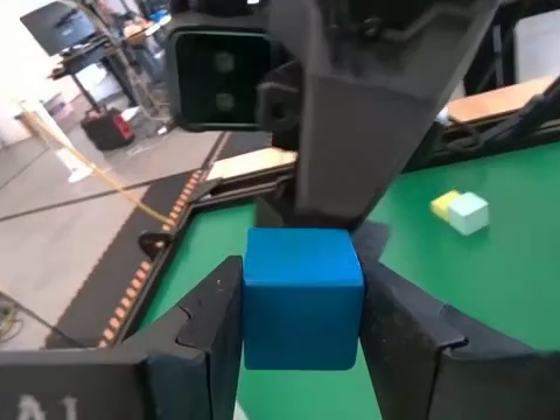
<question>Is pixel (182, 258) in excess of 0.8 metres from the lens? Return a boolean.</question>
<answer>False</answer>
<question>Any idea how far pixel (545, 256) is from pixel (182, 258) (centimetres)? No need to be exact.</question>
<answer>46</answer>
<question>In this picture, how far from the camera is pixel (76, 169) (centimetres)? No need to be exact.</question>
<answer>381</answer>
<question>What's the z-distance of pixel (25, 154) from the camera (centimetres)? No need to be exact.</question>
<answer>487</answer>
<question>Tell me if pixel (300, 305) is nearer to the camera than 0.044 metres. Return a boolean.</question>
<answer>False</answer>
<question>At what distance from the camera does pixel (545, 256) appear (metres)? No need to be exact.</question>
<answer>0.36</answer>
